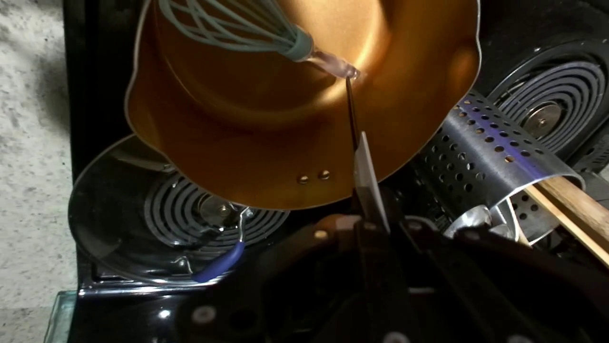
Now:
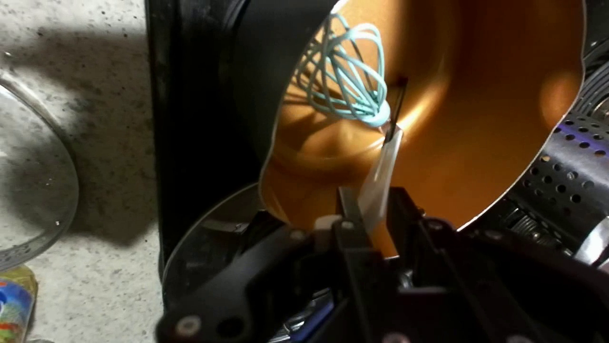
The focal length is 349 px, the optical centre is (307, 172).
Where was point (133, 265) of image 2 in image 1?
[49, 186]
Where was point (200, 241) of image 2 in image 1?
[112, 171]
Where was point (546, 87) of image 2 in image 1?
[449, 72]
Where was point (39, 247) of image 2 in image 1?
out of view
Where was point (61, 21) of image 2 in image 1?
out of view
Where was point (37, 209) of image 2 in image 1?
out of view
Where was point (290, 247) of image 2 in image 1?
on the gripper
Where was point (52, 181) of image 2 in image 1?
out of view
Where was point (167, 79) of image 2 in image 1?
out of view
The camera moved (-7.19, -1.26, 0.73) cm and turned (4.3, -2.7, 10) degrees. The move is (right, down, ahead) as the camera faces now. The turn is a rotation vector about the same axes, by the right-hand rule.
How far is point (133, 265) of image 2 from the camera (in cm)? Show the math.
In image 1: (49, 186)
Lens distortion: small
Without the rotation = (49, 186) rotated by (-4.3, 2.7, -10) degrees = (79, 254)
Disparity in x = 79 - 133 = -54 px
Pixels from centre = 79 - 307 = -228 px
Depth = (focal length · move right - pixels from centre · move ahead) / disparity = (349 · (-7.19) - (-228) · 0.73) / (-54) = (-2509.31 - (-166.44)) / (-54) = -2342.87 / (-54) = 43.4 cm
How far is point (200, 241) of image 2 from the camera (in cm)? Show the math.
In image 1: (112, 171)
Lens distortion: small
Without the rotation = (112, 171) rotated by (-4.3, 2.7, -10) degrees = (137, 229)
Disparity in x = 137 - 200 = -63 px
Pixels from centre = 137 - 307 = -170 px
Depth = (focal length · move right - pixels from centre · move ahead) / disparity = (349 · (-7.19) - (-170) · 0.73) / (-63) = (-2509.31 - (-124.1)) / (-63) = -2385.21 / (-63) = 37.9 cm
